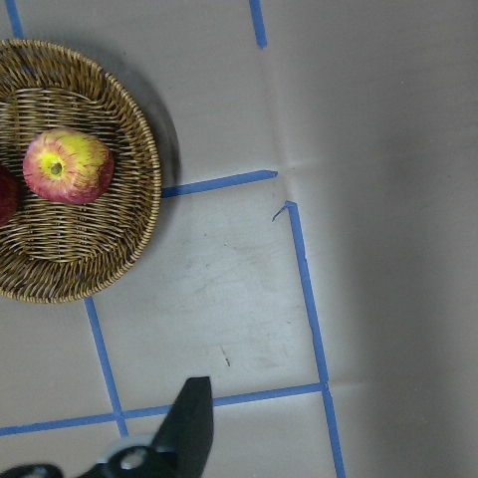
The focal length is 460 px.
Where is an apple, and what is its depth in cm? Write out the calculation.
Pixel: (70, 166)
Endpoints: (58, 201), (78, 132)
Span in pixels = √((78 − 58)² + (201 − 132)²) = 72 px
Physical span ≈ 6.6 cm
Depth = focal length × physical span ÷ span in pixels = 460 × 6.6 ÷ 72 = 42.2 cm
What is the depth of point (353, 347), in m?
0.498
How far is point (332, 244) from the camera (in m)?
0.481
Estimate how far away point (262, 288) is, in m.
0.491
